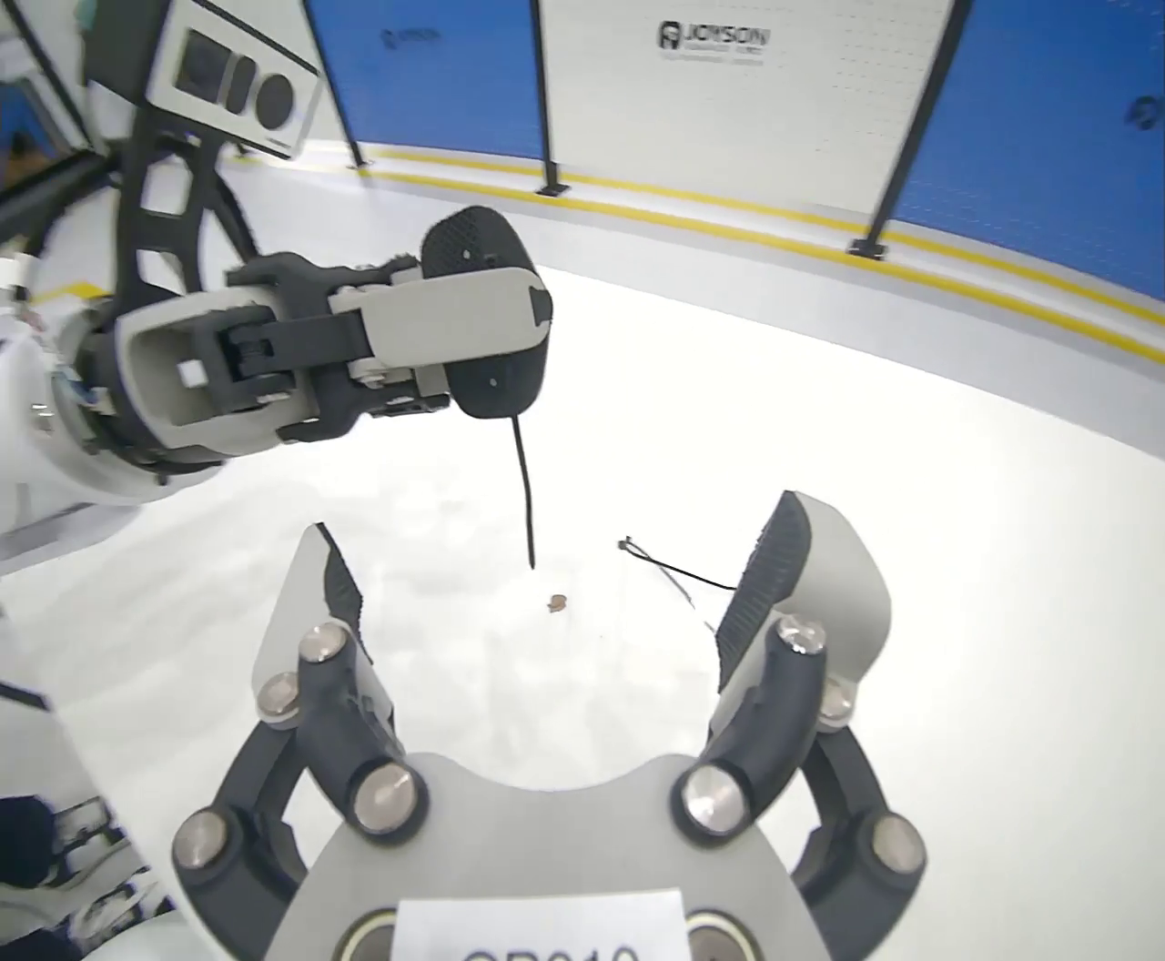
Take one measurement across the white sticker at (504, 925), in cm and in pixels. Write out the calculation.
Physical size ≈ 3.4 cm
Edges: (396, 925), (685, 925)
Size in pixels = 685 - 396 = 289 px
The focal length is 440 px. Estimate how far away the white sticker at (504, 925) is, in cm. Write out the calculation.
Depth = focal length * physical size / size in pixels = 440 * 3.4 / 289 = 5.2 cm
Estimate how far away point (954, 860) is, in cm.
18.7
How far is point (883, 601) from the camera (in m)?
0.08
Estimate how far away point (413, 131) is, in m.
2.13
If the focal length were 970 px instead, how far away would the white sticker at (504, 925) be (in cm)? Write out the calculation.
Depth = focal length * physical size / size in pixels = 970 * 3.4 / 289 = 11.4 cm
